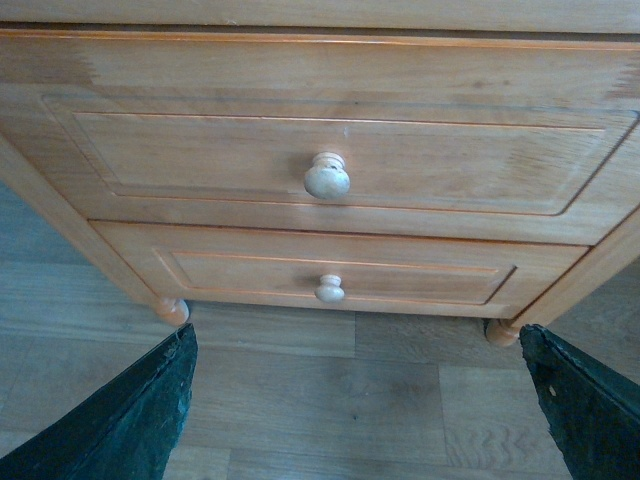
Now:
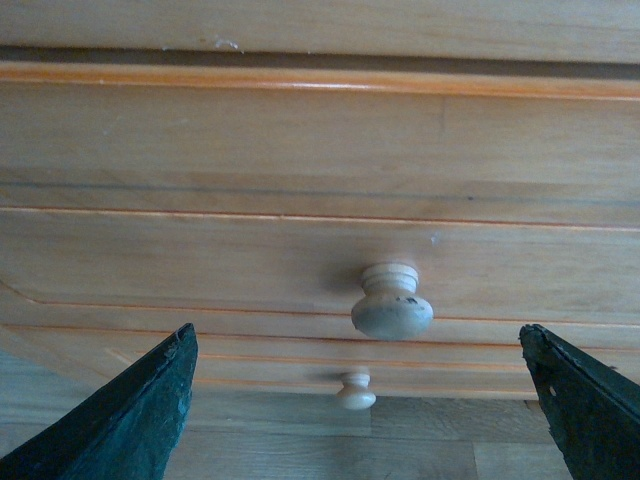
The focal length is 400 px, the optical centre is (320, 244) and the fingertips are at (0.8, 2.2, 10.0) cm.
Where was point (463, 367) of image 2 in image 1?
[406, 266]
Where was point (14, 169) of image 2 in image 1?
[129, 87]
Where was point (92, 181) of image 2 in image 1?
[166, 94]
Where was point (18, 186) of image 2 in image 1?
[127, 98]
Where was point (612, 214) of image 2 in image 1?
[435, 113]
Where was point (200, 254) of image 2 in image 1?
[219, 147]
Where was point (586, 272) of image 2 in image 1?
[442, 159]
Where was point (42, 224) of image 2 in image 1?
[135, 125]
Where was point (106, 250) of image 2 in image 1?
[166, 144]
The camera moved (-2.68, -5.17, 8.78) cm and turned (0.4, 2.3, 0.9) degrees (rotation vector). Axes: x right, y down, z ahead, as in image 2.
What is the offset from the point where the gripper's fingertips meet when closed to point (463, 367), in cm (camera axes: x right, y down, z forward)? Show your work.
Match in image 1: (406, 266)
Lens distortion: small
With the camera's turn undone = (406, 266) rotated by (-0.4, -2.3, -0.9) degrees = (390, 267)
Disparity in y = 267 - 367 = -100 px
Pixels from centre = 267 - 244 = 23 px
Depth = (focal length * move down - pixels from centre * move ahead) / disparity = (400 * (-5.17) - 23 * 8.78) / (-100) = (-2068 - 201.94) / (-100) = -2269.94 / (-100) = 22.7 cm
Right of the camera = (x - centre x) * depth / focal length = (463 - 320) * 22.7 / 400 = 8.1 cm
Down from the camera = (y - centre y) * depth / focal length = (367 - 244) * 22.7 / 400 = 7.0 cm
From the fingertips = (right, down, depth) - fingertips = (8.1, 7.0, 22.7) - (0.8, 2.2, 10.0) = (7.3, 4.8, 12.7) cm
If I closed now, would that point be between the fingertips? no
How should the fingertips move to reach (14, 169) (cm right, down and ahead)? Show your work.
Match in image 1: (129, 87)
Lens distortion: small
With the camera's turn undone = (129, 87) rotated by (-0.4, -2.3, -0.9) degrees = (107, 90)
Disparity in x = 107 - 14 = 93 px
Pixels from centre = 107 - 320 = -213 px
Depth = (focal length * move right - pixels from centre * move ahead) / disparity = (400 * (-2.68) - (-213) * 8.78) / 93 = (-1072 - (-1870.14)) / 93 = 798.14 / 93 = 8.6 cm
Right of the camera = (x - centre x) * depth / focal length = (14 - 320) * 8.6 / 400 = -6.6 cm
Down from the camera = (y - centre y) * depth / focal length = (169 - 244) * 8.6 / 400 = -1.6 cm
From the fingertips = (right, down, depth) - fingertips = (-6.6, -1.6, 8.6) - (0.8, 2.2, 10.0) = (-7.4, -3.8, -1.4) cm
If I closed now, would that point be between the fingertips? no
